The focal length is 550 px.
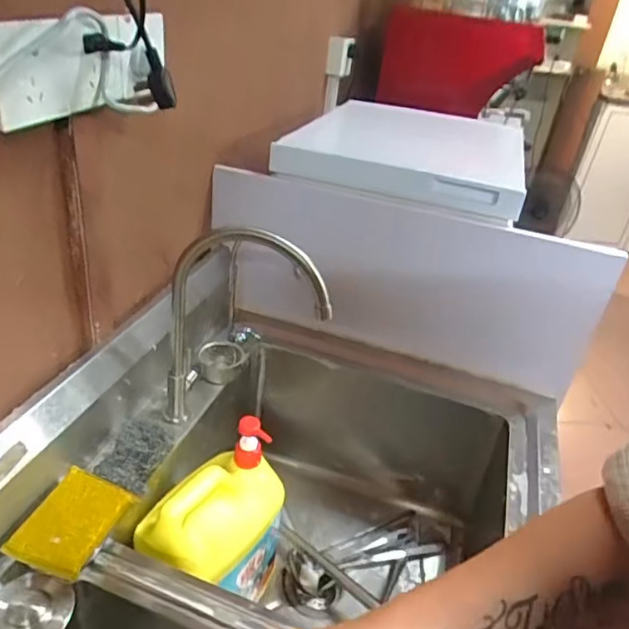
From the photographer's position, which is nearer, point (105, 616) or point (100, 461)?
point (105, 616)

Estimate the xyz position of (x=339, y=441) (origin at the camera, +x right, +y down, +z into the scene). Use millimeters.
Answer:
(52, 271, 1188)

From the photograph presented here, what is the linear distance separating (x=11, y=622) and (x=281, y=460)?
60.2cm

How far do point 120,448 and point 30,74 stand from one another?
1.486ft

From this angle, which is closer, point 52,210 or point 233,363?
point 52,210

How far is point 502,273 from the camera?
932 millimetres

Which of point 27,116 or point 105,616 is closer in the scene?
point 27,116

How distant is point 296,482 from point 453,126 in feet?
2.964

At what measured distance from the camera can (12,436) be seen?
595 mm

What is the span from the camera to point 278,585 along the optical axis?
915 millimetres

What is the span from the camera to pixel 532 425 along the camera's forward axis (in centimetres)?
88.9

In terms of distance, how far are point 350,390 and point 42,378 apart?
621mm

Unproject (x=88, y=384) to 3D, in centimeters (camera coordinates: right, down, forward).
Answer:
(-29.9, 9.3, 71.9)

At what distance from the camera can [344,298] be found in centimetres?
104.2

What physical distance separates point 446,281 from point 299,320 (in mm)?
277

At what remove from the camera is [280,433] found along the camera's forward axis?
3.623 feet

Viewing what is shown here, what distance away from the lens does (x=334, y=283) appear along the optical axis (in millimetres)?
1028

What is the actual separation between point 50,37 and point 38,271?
25.5 cm

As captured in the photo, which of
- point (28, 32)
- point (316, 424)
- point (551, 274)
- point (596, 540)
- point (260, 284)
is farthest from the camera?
point (316, 424)

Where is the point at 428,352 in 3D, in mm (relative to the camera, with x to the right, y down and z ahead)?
(220, 72, 1072)

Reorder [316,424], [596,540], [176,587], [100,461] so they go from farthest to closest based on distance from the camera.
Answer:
1. [316,424]
2. [100,461]
3. [176,587]
4. [596,540]

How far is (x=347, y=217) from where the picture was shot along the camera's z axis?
0.946 m

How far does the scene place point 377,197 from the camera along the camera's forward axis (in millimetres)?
916
